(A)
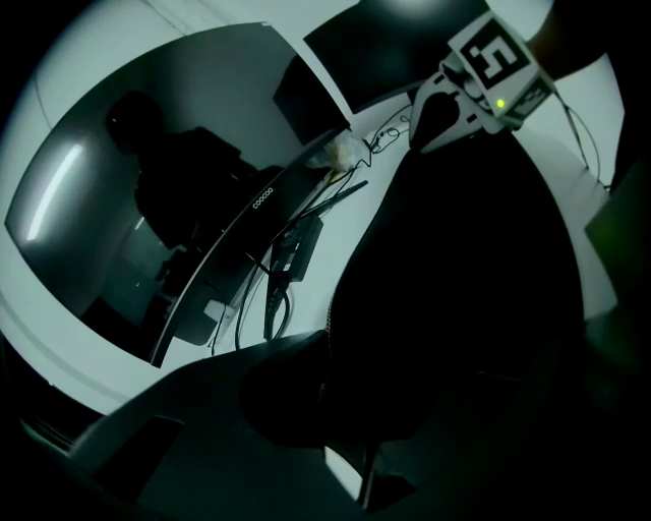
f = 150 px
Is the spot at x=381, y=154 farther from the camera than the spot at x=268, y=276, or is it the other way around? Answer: the spot at x=381, y=154
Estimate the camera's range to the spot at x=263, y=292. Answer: around 260 mm
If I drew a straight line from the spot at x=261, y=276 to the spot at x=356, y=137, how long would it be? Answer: around 415 mm
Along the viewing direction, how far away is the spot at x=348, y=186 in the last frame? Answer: around 328 mm
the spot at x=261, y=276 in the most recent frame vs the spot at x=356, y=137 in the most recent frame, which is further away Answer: the spot at x=356, y=137 in the most recent frame
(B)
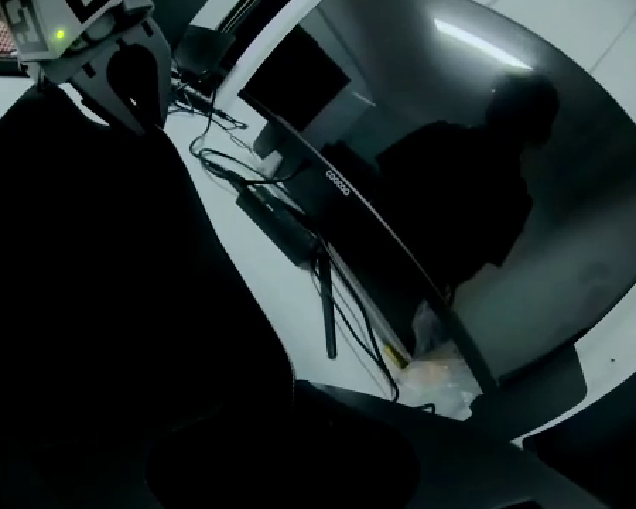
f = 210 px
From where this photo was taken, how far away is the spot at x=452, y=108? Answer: around 206 mm
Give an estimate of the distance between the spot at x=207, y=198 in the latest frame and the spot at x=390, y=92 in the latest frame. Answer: around 266 mm
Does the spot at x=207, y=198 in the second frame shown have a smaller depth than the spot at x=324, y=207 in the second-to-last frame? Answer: yes
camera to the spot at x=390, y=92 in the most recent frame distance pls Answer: around 238 mm
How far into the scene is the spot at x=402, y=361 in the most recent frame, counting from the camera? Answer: around 306 mm
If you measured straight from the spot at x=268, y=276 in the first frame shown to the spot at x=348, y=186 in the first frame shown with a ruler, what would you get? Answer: around 258 mm
